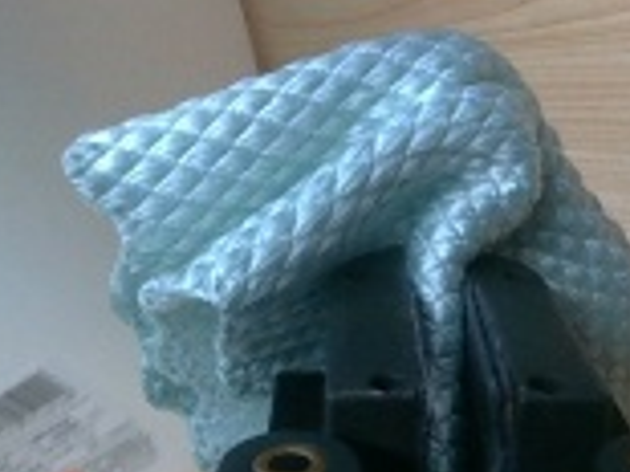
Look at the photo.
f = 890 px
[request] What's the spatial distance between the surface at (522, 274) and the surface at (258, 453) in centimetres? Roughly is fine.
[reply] 4
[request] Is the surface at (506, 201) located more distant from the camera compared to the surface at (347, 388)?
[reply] yep
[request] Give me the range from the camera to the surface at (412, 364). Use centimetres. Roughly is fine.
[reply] 8
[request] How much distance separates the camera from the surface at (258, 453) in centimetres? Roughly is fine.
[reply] 7
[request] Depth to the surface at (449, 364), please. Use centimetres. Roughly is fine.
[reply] 9
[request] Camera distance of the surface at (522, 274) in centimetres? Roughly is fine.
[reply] 10
